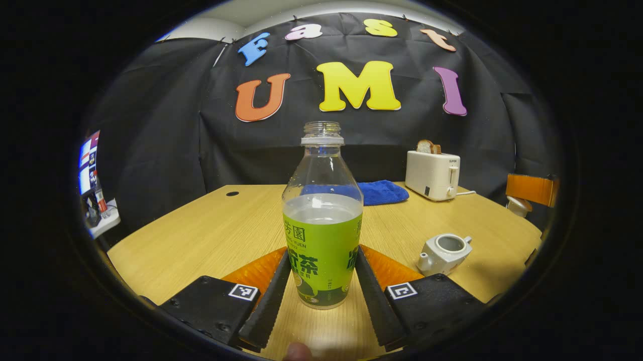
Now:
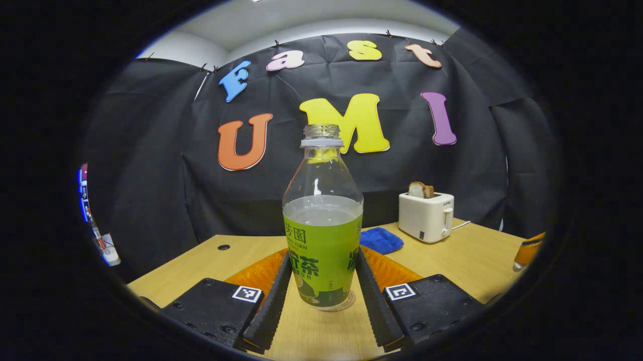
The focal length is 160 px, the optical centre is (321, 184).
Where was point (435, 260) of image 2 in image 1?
[440, 216]
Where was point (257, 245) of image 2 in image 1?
[265, 192]
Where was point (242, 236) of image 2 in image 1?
[251, 185]
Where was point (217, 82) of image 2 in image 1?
[236, 51]
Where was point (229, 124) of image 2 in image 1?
[248, 83]
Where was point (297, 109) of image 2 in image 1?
[314, 70]
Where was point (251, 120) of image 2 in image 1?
[269, 79]
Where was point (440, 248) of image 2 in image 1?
[445, 207]
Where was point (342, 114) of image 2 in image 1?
[357, 75]
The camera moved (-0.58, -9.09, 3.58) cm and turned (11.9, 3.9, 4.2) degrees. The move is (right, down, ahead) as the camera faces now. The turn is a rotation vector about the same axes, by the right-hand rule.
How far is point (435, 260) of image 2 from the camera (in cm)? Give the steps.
Match in image 1: (440, 216)
Lens distortion: too large to triangulate
Depth ≈ 27.9 cm
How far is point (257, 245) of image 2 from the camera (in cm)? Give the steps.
Match in image 1: (265, 192)
Lens distortion: too large to triangulate
Depth ≈ 50.7 cm
